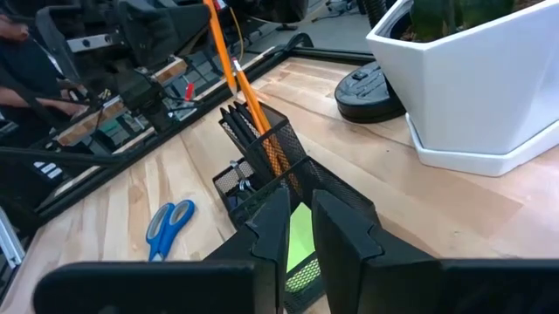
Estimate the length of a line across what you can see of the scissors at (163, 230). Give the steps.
Real size ≈ 8.3 cm
Edge pixels: (149, 253), (182, 201)
Apparent size = √((182 − 149)² + (253 − 201)²) = 62 px
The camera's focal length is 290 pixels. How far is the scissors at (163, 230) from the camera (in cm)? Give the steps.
Distance = focal length × real size / apparent size = 290 × 8.3 / 62 = 38.8 cm
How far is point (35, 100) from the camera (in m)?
1.50
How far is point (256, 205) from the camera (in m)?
0.29
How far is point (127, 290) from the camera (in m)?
0.03
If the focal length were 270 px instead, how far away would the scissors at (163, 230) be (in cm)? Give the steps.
Distance = focal length × real size / apparent size = 270 × 8.3 / 62 = 36.1 cm
